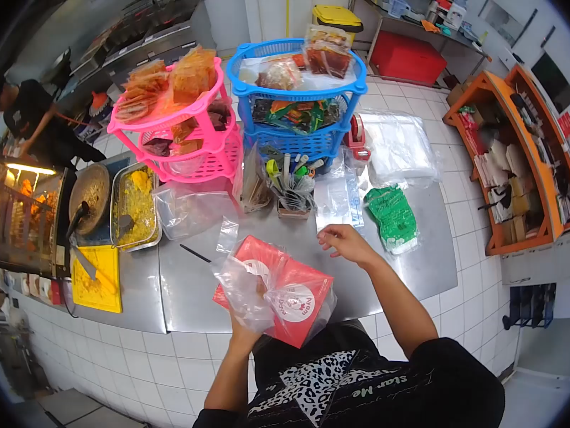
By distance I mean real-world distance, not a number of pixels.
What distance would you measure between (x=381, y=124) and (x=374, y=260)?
54.6 cm

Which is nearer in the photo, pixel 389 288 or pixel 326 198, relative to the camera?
pixel 389 288

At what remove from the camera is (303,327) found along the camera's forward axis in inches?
16.44

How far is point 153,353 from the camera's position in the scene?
4.309 feet

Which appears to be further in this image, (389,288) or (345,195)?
(345,195)

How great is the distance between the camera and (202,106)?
340 millimetres

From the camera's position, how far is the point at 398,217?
0.618 metres

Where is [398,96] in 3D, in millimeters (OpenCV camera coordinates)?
(1180, -1231, 1820)

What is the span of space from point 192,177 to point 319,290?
50.1 centimetres

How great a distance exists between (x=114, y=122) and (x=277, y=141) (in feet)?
1.548

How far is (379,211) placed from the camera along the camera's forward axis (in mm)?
625

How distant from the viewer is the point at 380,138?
2.247 ft

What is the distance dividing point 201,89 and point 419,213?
719mm

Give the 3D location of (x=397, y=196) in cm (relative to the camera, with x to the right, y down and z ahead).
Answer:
(35.8, -5.6, 63.1)

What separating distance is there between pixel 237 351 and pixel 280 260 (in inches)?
8.74

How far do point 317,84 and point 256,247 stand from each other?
14.88 inches

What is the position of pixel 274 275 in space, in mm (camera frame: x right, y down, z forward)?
(-22, 131, 452)

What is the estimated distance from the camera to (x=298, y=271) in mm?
466

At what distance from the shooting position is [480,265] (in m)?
1.340

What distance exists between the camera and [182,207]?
2.099 ft
